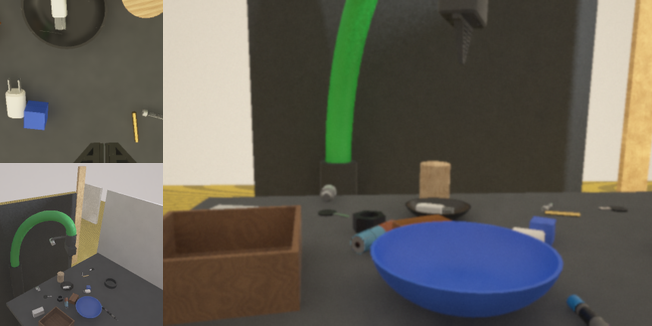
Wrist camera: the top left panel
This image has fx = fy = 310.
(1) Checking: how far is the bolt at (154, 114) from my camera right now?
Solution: roughly 40.9 cm
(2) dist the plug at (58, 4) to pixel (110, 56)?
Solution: roughly 9.4 cm
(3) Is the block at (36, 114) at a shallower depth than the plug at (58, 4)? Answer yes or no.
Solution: no
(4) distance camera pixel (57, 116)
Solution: roughly 42.9 cm
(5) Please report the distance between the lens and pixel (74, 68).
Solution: roughly 39.1 cm
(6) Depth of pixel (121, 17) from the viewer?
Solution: roughly 35.4 cm
